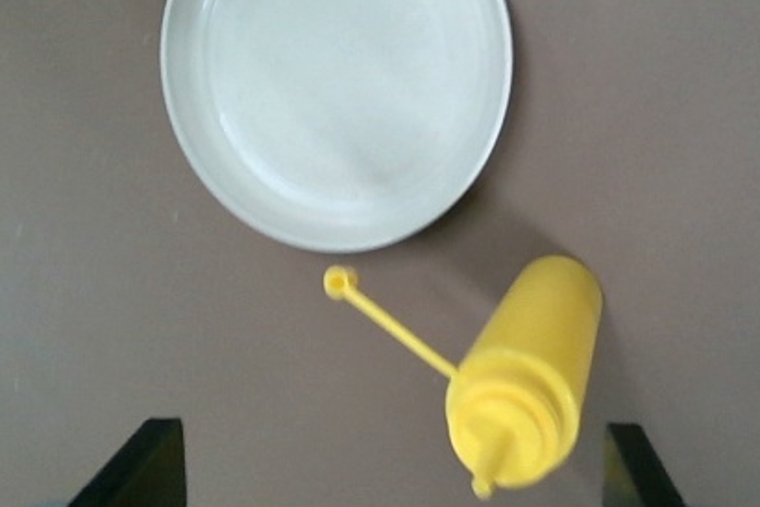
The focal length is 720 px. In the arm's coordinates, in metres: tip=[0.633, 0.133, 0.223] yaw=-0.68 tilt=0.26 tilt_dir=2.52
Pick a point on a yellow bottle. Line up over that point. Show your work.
Yellow bottle: at (520, 383)
Spot straight below the gripper: (534, 236)
Gap right in the image ≈ 0.015 m
Gap up in the image ≈ -0.019 m
Image right, in the arm's axes = (cos(yaw), sin(yaw)) = (cos(-0.68), sin(-0.68)) = (0.778, -0.629)
Image up, in the arm's axes = (-sin(yaw), cos(yaw)) = (0.629, 0.778)
Move = gap right × image right + gap up × image up = 0.015 × (0.778, -0.629) + (-0.019) × (0.629, 0.778) = (0.000, -0.024) m
Goal = tip + move = (0.633, 0.133) + (0.000, -0.024) = (0.633, 0.109) m
Length of the move = √(0.000² + (-0.024)²) = 0.024 m
Lined up before the move (within 0.02 m)? 0.024 ≥ 0.02, so no
